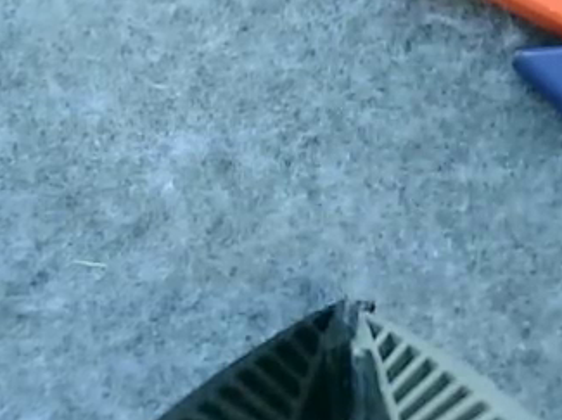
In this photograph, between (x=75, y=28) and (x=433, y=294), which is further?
(x=75, y=28)

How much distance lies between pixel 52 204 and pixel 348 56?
63 mm

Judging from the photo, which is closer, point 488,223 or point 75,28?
point 488,223

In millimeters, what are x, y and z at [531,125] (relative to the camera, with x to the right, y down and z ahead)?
(43, -15, 129)

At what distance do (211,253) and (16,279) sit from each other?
1.53 inches

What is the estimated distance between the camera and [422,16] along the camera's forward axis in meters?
0.136

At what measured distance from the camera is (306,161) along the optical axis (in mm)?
141

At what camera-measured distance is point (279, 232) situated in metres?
0.142

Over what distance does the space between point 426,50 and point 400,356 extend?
5.7 centimetres

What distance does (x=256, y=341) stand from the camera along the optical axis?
142mm

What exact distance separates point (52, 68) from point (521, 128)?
0.294 ft

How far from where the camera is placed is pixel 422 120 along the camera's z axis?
0.135 meters

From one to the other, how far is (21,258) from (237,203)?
0.044 meters

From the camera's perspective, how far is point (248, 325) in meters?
0.142

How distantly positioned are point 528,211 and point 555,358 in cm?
2.5

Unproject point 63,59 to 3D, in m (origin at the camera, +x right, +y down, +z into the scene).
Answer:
(-0.041, -0.029, 0.156)

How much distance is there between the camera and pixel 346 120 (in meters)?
0.139

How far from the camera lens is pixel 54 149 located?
0.511 ft

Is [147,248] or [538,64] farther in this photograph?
[147,248]

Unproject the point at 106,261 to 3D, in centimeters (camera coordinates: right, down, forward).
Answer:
(-3.2, 1.0, 15.1)

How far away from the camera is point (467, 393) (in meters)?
0.098
